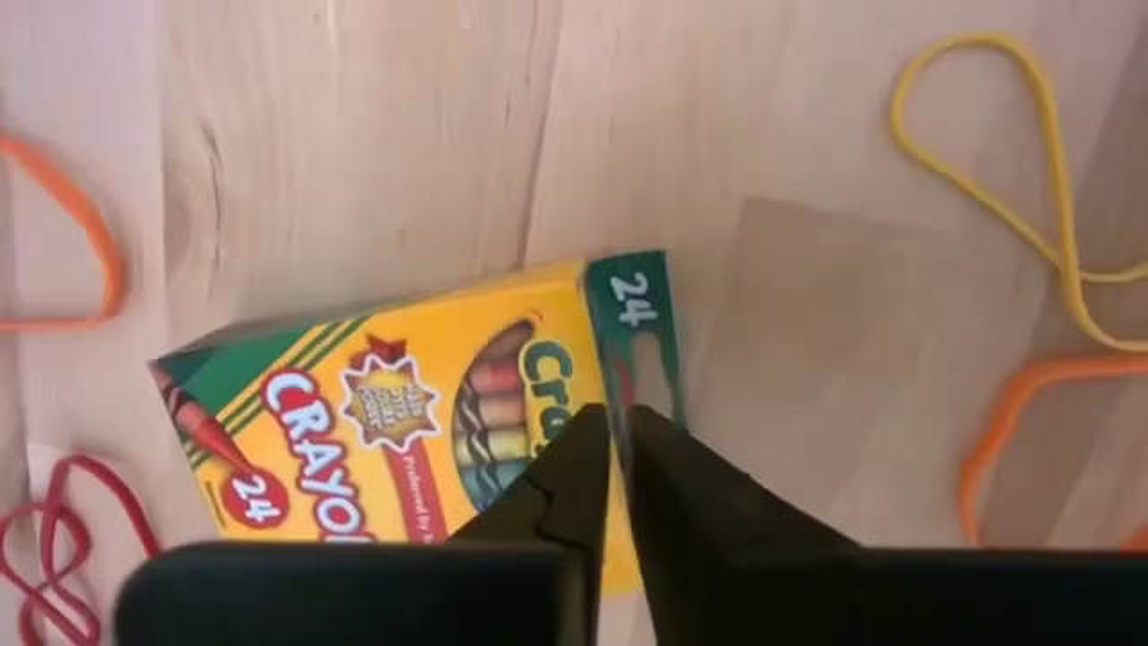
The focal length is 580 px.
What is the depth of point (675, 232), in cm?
13.1
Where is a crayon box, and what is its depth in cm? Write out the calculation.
Location: (365, 422)
Edges: (192, 470), (677, 363)
Size in the image = √((677 − 192)² + (470 − 363)²) = 497 px
Real size ≈ 10.9 cm
Depth = focal length × real size ÷ size in the image = 580 × 10.9 ÷ 497 = 12.7 cm
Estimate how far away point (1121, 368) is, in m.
0.125
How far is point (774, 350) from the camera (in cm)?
13.5
